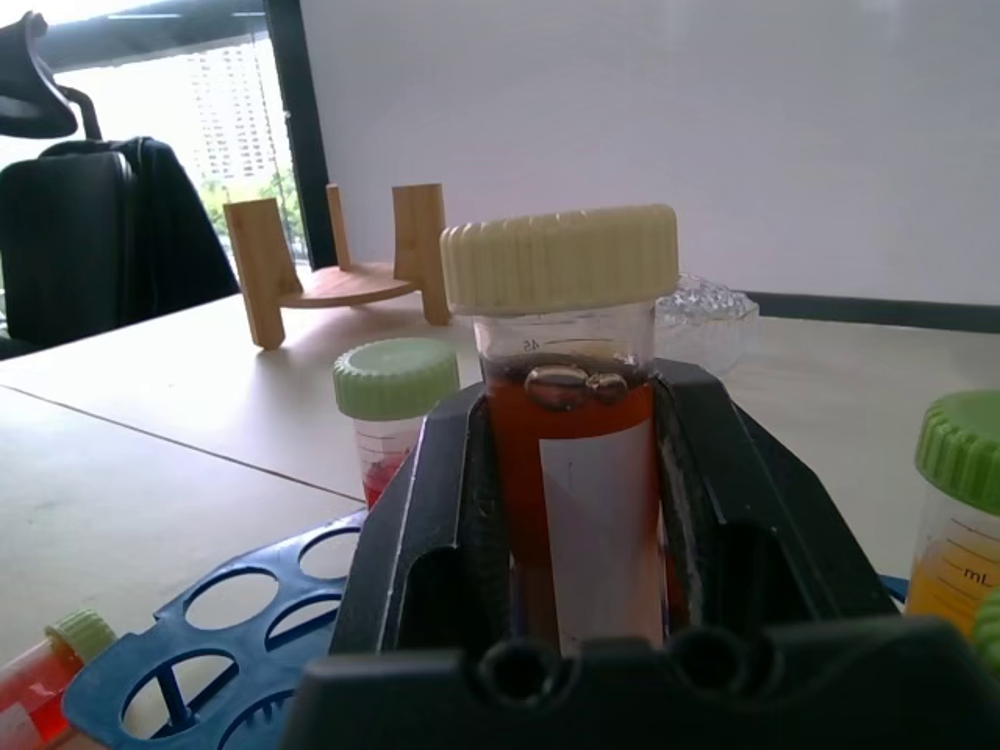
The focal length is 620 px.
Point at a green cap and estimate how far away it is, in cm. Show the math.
Location: (394, 378)
Opposite edges: (334, 386), (457, 371)
Apparent size = sqrt((457 - 334)^2 + (386 - 371)^2) = 124 px
Physical size: about 3.3 cm
Depth = focal length * physical size / apparent size = 620 * 3.3 / 124 = 16.5 cm
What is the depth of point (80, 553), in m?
0.299
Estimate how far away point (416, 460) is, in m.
0.079
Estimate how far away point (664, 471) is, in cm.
8.3
